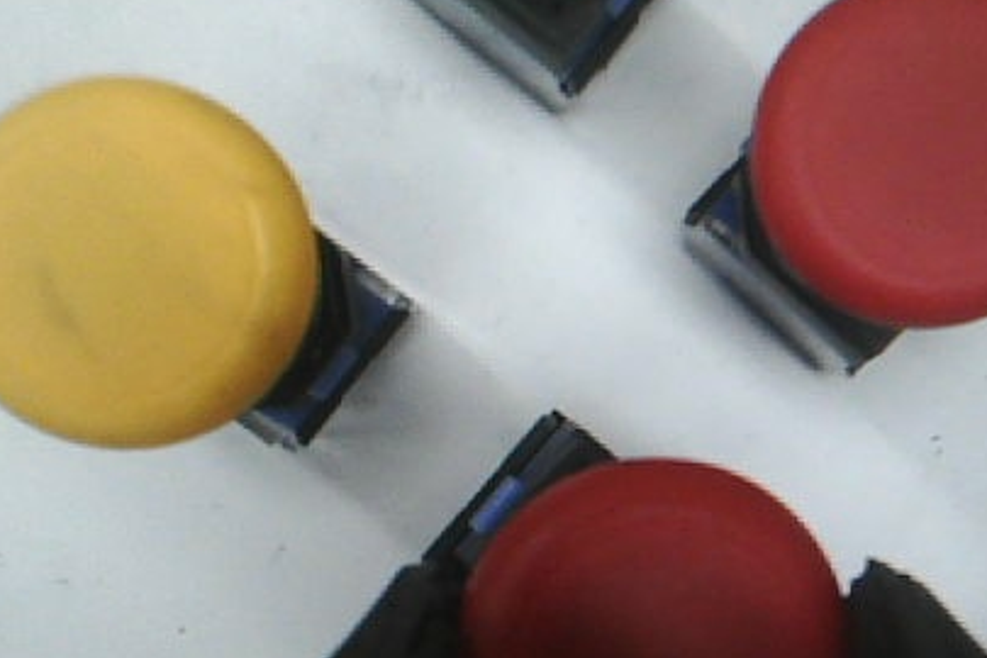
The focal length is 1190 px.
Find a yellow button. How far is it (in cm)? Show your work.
Location: (125, 244)
Opposite edges: (125, 79), (125, 444)
Size in the image = 444 - 79 = 365 px
Actual size ≈ 3.7 cm
Depth = focal length × actual size / size in the image = 1190 × 3.7 / 365 = 12.1 cm
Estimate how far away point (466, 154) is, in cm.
19.9
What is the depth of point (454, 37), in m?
0.199
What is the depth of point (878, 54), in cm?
12.7
